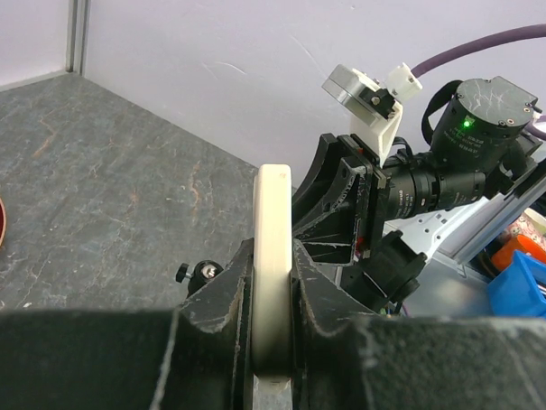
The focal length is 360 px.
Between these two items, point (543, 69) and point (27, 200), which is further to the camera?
point (543, 69)

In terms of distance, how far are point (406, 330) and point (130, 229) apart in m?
0.547

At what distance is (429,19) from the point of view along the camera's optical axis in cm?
61.6

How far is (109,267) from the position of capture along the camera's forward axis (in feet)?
1.544

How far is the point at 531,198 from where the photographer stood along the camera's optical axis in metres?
0.709

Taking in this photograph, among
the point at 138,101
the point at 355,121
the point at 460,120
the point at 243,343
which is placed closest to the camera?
the point at 243,343

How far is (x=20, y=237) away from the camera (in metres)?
0.453

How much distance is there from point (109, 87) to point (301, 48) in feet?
1.547

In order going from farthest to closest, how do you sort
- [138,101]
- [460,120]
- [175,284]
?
[138,101] > [175,284] > [460,120]

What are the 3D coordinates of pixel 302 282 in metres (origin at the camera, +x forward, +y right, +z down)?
(0.096, 0.008, 0.021)

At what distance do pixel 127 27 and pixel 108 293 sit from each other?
598 mm

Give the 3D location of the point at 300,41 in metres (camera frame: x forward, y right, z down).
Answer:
(0.689, 0.053, -0.319)

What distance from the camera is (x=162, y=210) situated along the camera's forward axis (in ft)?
1.926

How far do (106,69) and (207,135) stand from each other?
27.9 centimetres

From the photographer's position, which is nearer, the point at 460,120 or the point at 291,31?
the point at 460,120

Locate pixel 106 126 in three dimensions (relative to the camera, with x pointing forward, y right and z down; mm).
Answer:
(696, -328, -154)

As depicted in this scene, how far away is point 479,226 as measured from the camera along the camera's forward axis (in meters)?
0.785

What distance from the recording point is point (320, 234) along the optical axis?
308 mm

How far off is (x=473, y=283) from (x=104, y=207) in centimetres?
77.5

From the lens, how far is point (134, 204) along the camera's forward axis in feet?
1.882

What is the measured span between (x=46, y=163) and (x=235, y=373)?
61.5 cm

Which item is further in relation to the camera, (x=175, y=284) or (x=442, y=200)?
(x=175, y=284)

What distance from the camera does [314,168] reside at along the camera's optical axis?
321mm
